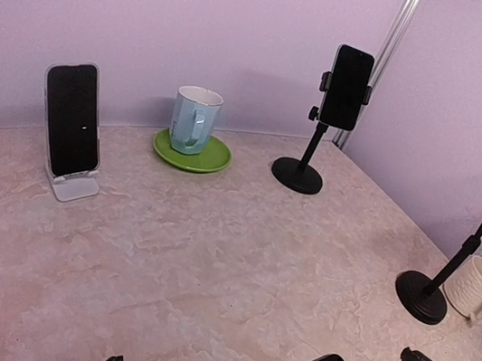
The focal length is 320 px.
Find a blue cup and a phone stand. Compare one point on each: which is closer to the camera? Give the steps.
Blue cup: at (198, 104), depth: about 49.3 cm
Phone stand: at (70, 187), depth: about 39.7 cm
Compare the depths: 39.7 < 49.3
Closer: phone stand
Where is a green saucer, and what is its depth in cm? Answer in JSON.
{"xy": [214, 158], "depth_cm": 58.7}
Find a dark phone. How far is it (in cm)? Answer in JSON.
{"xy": [344, 95], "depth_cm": 50.6}
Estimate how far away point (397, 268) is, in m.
0.551
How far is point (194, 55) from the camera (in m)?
0.580
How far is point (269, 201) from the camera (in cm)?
56.3
